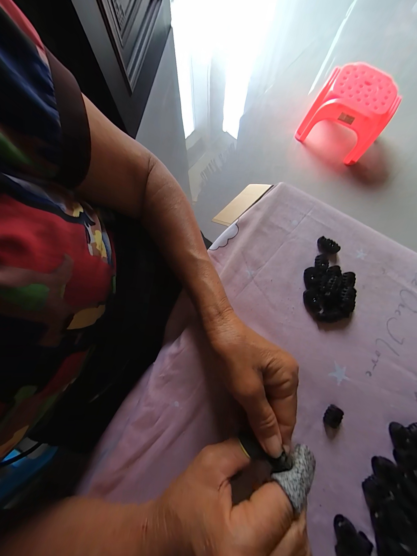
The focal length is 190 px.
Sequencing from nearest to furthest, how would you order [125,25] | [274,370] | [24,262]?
[24,262]
[274,370]
[125,25]

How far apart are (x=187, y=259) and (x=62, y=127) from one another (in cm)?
14.2

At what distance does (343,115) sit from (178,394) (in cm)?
108.0

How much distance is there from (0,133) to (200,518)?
28.2 cm

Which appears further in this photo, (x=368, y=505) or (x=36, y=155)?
(x=368, y=505)

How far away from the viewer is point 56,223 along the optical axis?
138mm

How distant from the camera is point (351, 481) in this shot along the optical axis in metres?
0.20

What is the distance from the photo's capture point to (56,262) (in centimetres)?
13.5

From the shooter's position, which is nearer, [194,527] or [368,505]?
[194,527]

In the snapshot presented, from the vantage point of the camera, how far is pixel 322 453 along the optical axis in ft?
0.68

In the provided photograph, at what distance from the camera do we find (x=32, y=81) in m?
0.12

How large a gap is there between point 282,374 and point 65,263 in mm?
196

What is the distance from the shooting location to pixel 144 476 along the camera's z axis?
7.91 inches

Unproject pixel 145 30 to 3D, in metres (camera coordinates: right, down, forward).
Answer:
(-0.281, -1.106, 0.844)

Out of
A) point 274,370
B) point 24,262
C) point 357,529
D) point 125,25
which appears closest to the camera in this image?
point 24,262

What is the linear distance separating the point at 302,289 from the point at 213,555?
0.23 m

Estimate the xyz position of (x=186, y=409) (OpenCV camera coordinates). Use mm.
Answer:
(-25, 150, 215)

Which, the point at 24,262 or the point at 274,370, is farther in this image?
the point at 274,370

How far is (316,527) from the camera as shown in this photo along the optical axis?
7.71 inches

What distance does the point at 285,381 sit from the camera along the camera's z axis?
0.540 feet

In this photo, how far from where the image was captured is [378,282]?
249mm

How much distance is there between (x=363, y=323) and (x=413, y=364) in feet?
0.23

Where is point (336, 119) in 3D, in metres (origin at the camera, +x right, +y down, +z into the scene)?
(0.513, -0.635, 0.758)
